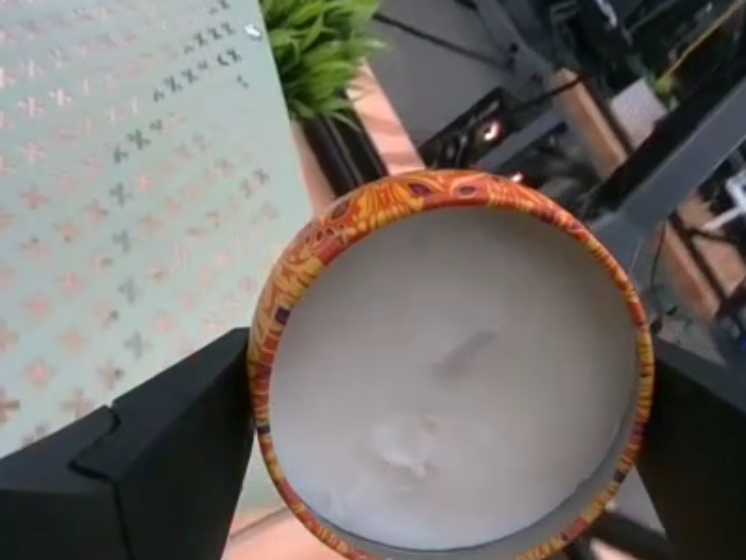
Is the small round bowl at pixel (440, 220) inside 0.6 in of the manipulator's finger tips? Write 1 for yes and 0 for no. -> 0
